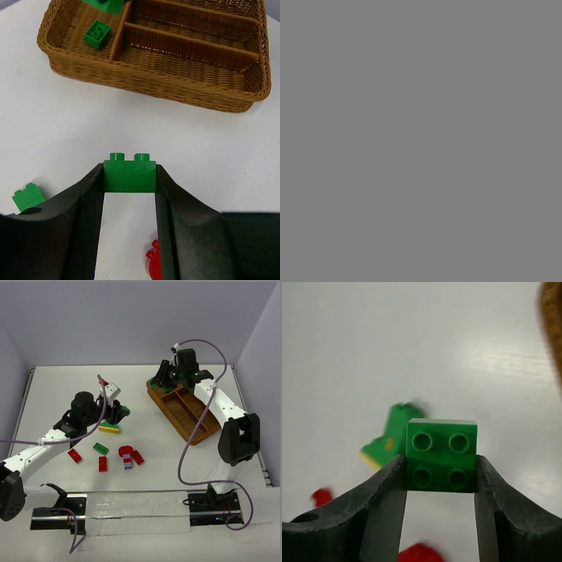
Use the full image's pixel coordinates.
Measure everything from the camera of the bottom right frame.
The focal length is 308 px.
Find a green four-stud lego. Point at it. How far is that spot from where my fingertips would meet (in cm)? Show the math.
Where the fingertips would meet: at (440, 462), depth ~ 14.9 cm
Green four-stud lego: at (441, 455), depth ~ 13.5 cm
Ahead = object depth - fingertip depth = 13.5 - 14.9 = -1.4 cm
Right of the fingertips ~ 0.1 cm
Down from the fingertips ~ -0.5 cm
Straight-line distance = sqrt(ahead**2 + right**2 + down**2) = sqrt((-1.4)**2 + 0.1**2 + (-0.5)**2) = 1.5 cm
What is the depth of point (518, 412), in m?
0.336
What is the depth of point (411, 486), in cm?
14.0
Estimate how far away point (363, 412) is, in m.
0.497
